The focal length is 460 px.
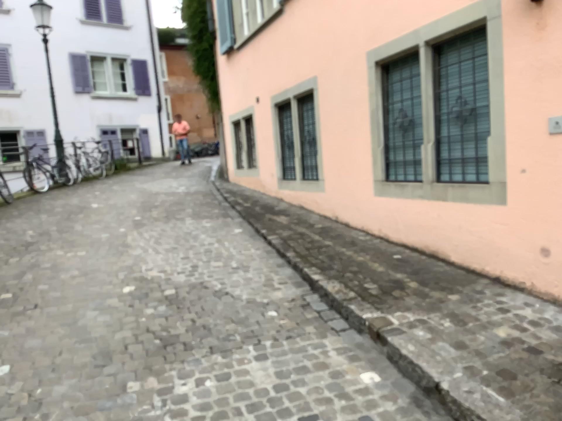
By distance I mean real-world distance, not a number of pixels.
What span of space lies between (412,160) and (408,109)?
45 cm

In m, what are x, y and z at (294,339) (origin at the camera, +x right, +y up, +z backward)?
(0.11, -0.79, -2.79)

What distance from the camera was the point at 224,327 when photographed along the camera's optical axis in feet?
9.80

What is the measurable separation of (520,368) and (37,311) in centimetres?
306

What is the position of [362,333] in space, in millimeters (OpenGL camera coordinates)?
(529, -755, -2824)

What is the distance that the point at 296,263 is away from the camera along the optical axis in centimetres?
403

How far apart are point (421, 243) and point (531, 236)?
43.7 inches

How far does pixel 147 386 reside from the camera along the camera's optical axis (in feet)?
7.73

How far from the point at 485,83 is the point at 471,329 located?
1.72m

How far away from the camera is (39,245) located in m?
4.99

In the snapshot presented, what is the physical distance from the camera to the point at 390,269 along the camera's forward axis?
143 inches

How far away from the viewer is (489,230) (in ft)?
10.8

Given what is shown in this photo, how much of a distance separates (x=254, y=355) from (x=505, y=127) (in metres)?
2.19

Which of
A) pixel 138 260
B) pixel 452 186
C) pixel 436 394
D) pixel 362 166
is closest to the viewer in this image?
pixel 436 394

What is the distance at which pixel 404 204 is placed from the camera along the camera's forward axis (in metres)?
4.19

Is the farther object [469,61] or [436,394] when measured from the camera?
[469,61]

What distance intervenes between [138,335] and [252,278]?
3.84ft

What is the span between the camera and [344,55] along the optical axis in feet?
16.0

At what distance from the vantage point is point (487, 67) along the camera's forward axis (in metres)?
3.18

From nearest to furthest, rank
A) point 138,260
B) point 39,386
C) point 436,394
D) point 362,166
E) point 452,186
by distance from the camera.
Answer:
1. point 436,394
2. point 39,386
3. point 452,186
4. point 138,260
5. point 362,166

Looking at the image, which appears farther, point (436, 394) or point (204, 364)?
point (204, 364)

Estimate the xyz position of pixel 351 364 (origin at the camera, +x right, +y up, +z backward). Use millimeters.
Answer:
(410, -838, -2508)

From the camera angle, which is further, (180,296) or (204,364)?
(180,296)
